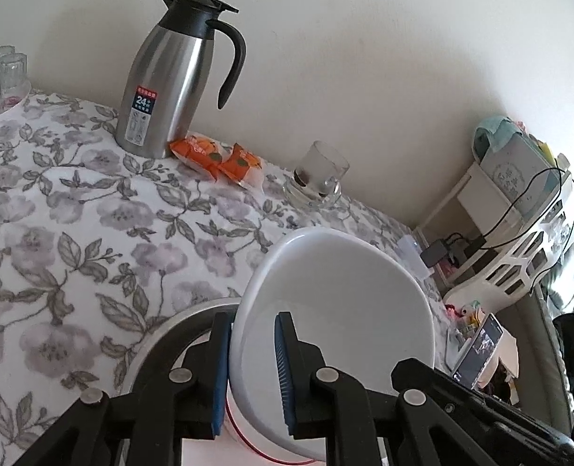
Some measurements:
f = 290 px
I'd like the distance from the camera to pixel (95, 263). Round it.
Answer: 26cm
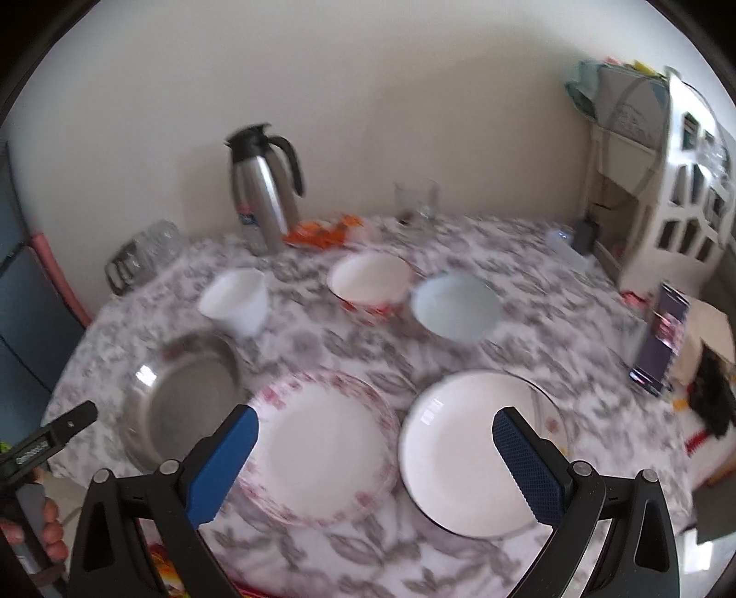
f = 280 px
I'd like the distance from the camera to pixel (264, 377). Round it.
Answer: 35cm
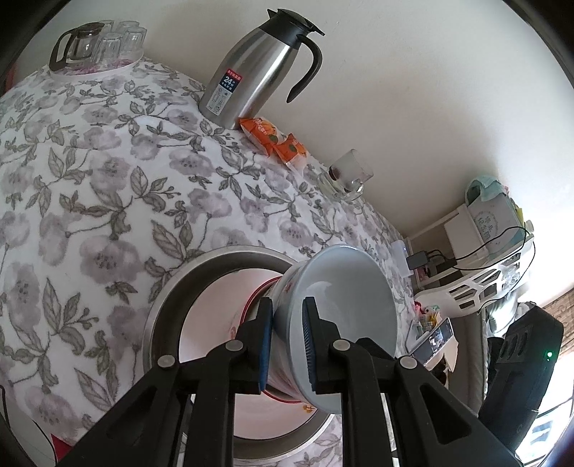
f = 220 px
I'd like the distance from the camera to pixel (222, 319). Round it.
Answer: 19cm
